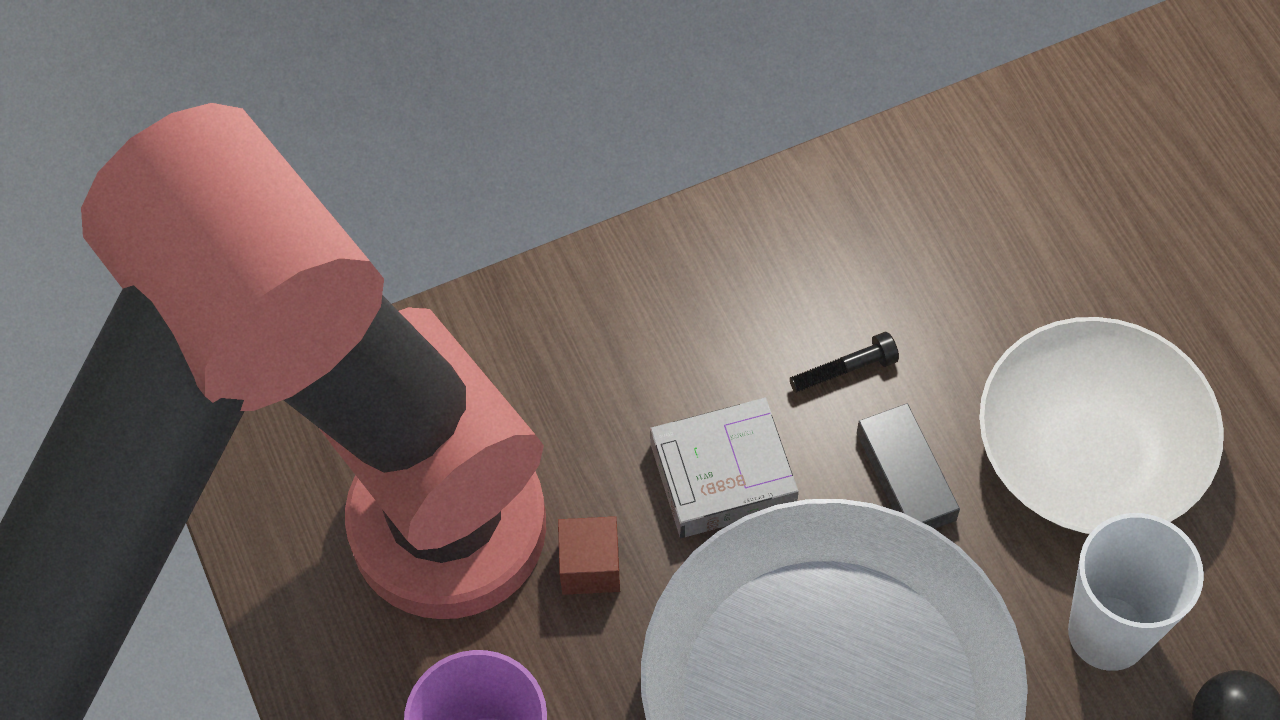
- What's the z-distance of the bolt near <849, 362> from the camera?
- About 1.46 meters.
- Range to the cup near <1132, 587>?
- About 1.37 meters.
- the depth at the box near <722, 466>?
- About 1.41 meters.
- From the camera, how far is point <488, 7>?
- About 2.75 meters.
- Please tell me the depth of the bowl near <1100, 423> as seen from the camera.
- About 1.45 meters.
